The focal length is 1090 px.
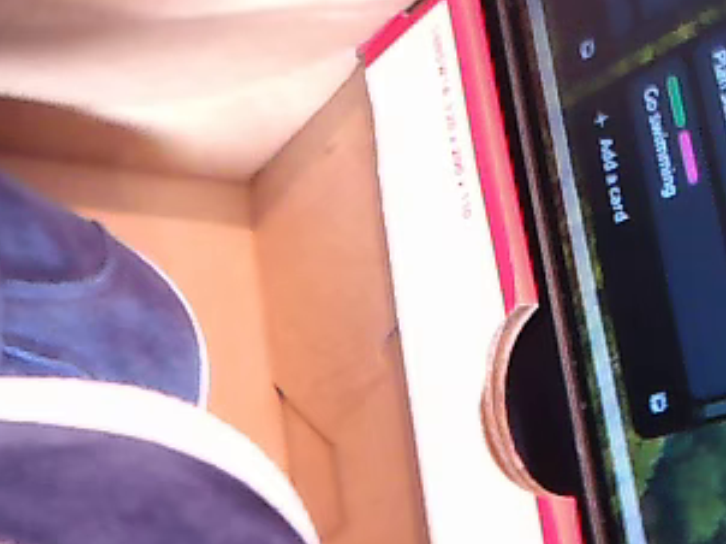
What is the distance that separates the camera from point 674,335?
0.221 meters

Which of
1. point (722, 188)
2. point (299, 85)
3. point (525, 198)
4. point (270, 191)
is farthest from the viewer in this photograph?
point (270, 191)

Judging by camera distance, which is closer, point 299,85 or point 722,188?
point 722,188

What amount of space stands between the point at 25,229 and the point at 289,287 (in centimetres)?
9.1

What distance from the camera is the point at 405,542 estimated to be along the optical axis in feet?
0.845

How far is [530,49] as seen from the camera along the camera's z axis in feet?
0.851

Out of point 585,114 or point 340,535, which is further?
point 340,535

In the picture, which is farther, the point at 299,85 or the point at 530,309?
the point at 299,85

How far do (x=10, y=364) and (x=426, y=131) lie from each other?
111mm

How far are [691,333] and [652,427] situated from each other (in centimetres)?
2.0

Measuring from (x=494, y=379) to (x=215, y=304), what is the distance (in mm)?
117

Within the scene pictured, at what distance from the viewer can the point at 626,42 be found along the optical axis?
240 mm

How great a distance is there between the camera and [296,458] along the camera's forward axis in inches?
12.32

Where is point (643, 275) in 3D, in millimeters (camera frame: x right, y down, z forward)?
(57, 1, 229)

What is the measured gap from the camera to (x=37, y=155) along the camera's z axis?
12.41 inches

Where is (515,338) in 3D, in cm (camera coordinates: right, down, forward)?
(3.3, 1.5, 24.0)

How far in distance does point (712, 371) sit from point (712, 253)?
23 mm

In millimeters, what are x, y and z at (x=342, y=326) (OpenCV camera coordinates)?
(-5, 14, 292)

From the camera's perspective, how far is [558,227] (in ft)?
0.806

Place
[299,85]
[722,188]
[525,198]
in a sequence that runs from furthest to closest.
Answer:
[299,85]
[525,198]
[722,188]

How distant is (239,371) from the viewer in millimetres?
326

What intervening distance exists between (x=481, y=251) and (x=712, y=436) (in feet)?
0.210

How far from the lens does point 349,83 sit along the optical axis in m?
0.295
